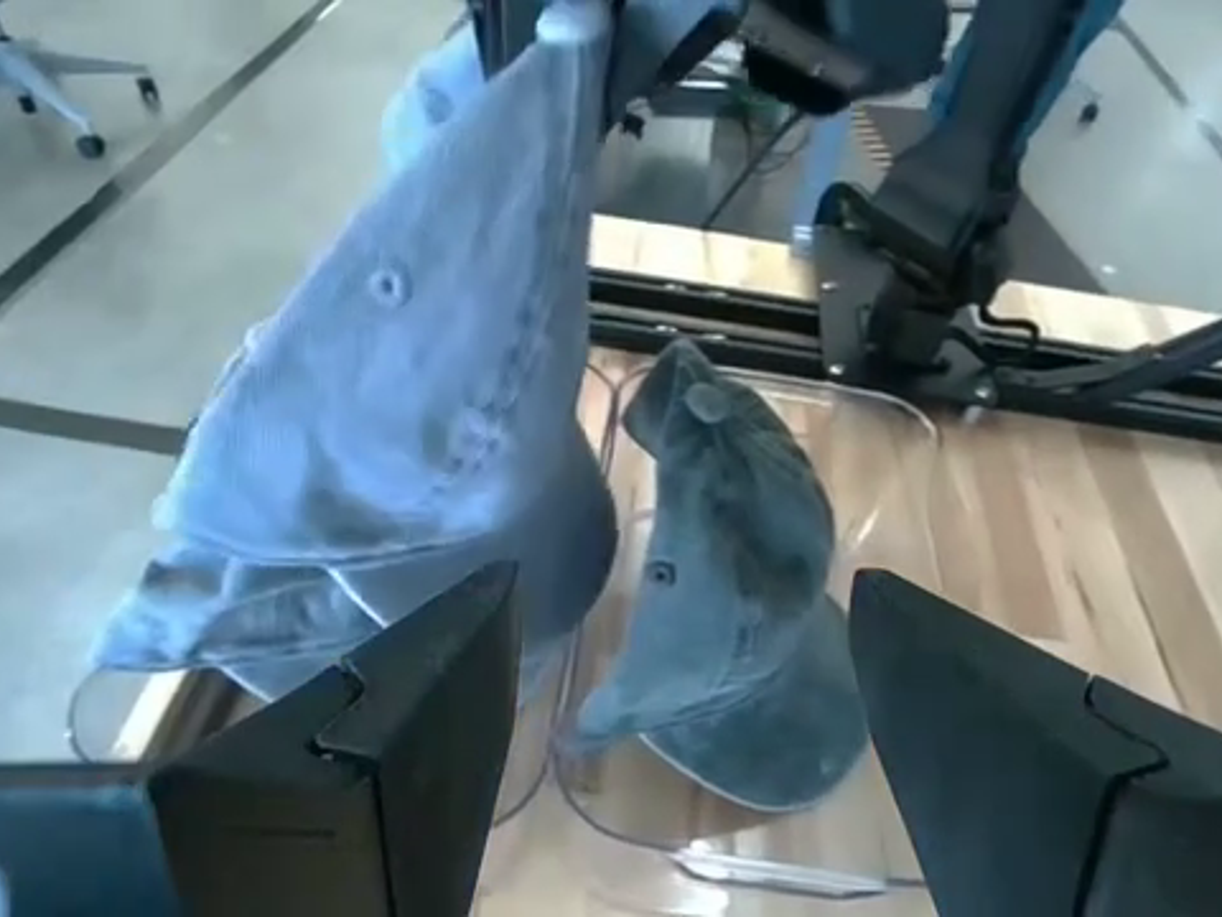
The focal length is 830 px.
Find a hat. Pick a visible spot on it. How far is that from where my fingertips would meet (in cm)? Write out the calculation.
Where the fingertips would meet: at (708, 610), depth ≈ 11.0 cm
Hat: at (731, 686), depth ≈ 30.8 cm
Ahead = object depth − fingertip depth = 30.8 − 11.0 = 19.8 cm
Right of the fingertips ≈ 2.7 cm
Down from the fingertips ≈ 6.3 cm
Distance = √(ahead² + right² + down²) = √(19.8² + 2.7² + 6.3²) = 21.0 cm
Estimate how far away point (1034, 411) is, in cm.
61.8
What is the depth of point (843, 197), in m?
0.741
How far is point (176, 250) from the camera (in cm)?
203.1
